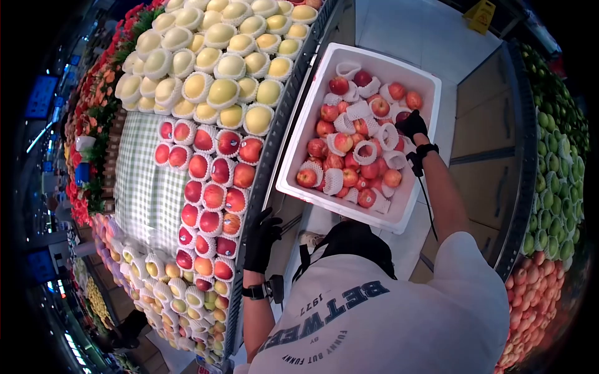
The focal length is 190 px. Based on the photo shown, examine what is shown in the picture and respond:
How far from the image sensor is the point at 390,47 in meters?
1.251

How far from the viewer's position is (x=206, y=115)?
498 millimetres

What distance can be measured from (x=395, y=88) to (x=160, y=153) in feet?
3.036

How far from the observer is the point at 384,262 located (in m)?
0.520

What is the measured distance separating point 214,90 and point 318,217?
4.096 feet

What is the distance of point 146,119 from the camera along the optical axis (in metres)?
0.530

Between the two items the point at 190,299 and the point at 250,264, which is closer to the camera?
the point at 250,264

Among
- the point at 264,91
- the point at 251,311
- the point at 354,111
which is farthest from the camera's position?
the point at 354,111

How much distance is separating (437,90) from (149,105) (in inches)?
41.07

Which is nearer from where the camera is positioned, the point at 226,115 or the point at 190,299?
the point at 226,115

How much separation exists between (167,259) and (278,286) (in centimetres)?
55.7

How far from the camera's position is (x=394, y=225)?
0.586 meters

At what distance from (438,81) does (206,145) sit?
859 millimetres

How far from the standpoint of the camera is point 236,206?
1.866 feet

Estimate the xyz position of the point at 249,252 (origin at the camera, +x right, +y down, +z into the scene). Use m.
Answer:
(-0.136, 0.132, 0.427)

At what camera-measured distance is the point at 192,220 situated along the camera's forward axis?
57.2cm

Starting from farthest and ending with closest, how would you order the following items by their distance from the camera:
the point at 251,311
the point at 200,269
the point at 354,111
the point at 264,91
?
the point at 354,111, the point at 200,269, the point at 264,91, the point at 251,311

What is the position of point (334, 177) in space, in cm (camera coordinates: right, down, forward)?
(9.8, -6.7, 70.1)

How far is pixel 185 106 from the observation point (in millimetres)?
466

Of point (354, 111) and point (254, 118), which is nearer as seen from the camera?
point (254, 118)

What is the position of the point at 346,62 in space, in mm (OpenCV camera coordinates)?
(160, -550, 644)

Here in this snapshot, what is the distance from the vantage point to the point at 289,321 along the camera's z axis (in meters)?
0.301

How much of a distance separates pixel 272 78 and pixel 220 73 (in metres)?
0.167
